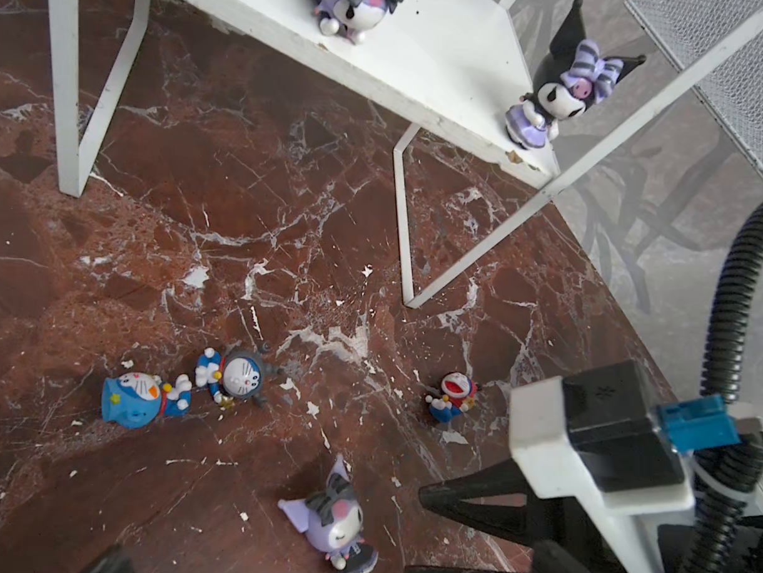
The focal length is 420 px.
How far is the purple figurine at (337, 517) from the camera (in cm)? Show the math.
Real size ~ 5.5 cm
Edges: (317, 491), (374, 566)
Size in the image = sqrt((374 - 317)**2 + (566 - 491)**2) = 94 px
Depth = focal length * real size / size in the image = 420 * 5.5 / 94 = 24.6 cm
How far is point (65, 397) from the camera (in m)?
0.241
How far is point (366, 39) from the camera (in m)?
0.230
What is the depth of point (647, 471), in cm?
13.5
